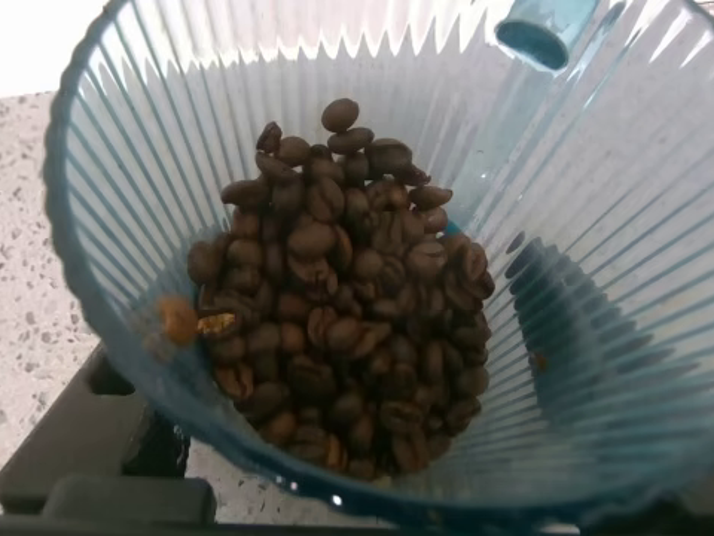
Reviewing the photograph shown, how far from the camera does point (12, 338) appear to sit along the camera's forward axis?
0.150 meters

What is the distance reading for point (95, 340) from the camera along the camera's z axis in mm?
153

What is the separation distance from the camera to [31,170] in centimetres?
17.6

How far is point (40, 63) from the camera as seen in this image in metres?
0.185

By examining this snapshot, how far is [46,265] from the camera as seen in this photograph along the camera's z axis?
16.2 centimetres
